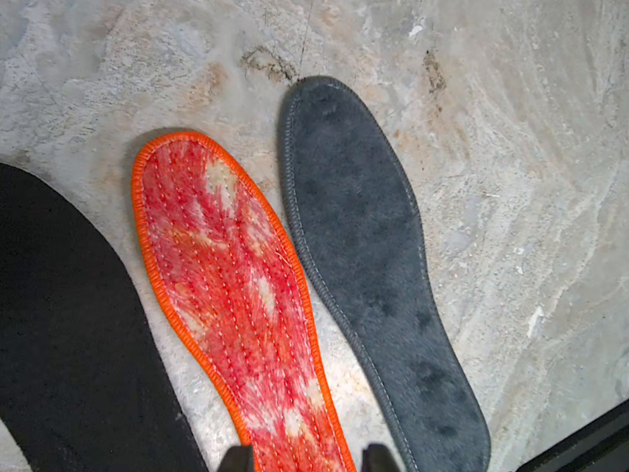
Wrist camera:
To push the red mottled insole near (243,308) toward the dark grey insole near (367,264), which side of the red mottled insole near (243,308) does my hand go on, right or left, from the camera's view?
left
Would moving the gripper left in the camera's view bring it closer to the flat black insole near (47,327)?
yes
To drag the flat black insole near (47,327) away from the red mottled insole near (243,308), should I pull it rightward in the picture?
no
